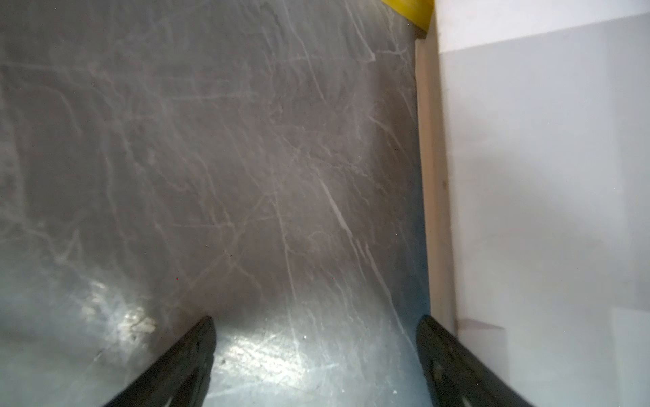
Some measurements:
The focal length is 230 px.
The point at (206, 225) and the point at (157, 389): which is further from the camera?
=> The point at (206, 225) is further away.
Roughly how far is the point at (69, 205) from the point at (306, 57) in the actual scene, in centimeters?
=> The distance is about 10.6cm.
Give me the range from the camera to the point at (69, 205). (in centimeters)
=> Somewhere near 7.9cm.
what is distance between the point at (539, 163) and the point at (206, 225)
(in centimeters)
=> I'd say 13.8cm.
